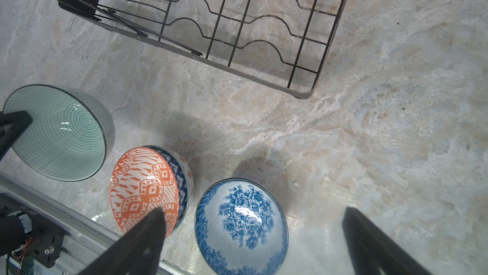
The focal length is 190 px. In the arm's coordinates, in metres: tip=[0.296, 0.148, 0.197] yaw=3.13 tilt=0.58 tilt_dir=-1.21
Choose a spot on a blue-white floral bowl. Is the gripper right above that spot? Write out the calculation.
Blue-white floral bowl: at (239, 224)
Where the gripper would land: (281, 157)
Offset right in the picture ≈ -0.060 m
Offset up in the picture ≈ -0.091 m
Picture right, in the arm's axes = (cos(yaw), sin(yaw)) = (cos(3.13), sin(3.13)) = (-1.000, 0.012)
Picture up, in the arm's axes = (-sin(yaw), cos(yaw)) = (-0.012, -1.000)
Move = offset right × picture right + offset up × picture up = -0.060 × (-1.000, 0.012) + (-0.091) × (-0.012, -1.000) = (0.061, 0.090) m
New position = tip + move = (0.296, 0.148) + (0.061, 0.090) = (0.357, 0.238) m
Length of the move = √(0.061² + 0.090²) = 0.109 m
Lined up (within 0.02 m)? 0.109 ≥ 0.02, so no
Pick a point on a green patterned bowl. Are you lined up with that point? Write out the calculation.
Green patterned bowl: at (64, 146)
Where the gripper would land: (281, 157)
Offset right in the picture ≈ -0.274 m
Offset up in the picture ≈ 0.018 m
Picture right, in the arm's axes = (cos(yaw), sin(yaw)) = (cos(3.13), sin(3.13)) = (-1.000, 0.012)
Picture up, in the arm's axes = (-sin(yaw), cos(yaw)) = (-0.012, -1.000)
Move = offset right × picture right + offset up × picture up = -0.274 × (-1.000, 0.012) + 0.018 × (-0.012, -1.000) = (0.274, -0.021) m
New position = tip + move = (0.296, 0.148) + (0.274, -0.021) = (0.570, 0.127) m
Length of the move = √(0.274² + (-0.021)²) = 0.275 m
Lined up (within 0.02 m)? 0.275 ≥ 0.02, so no
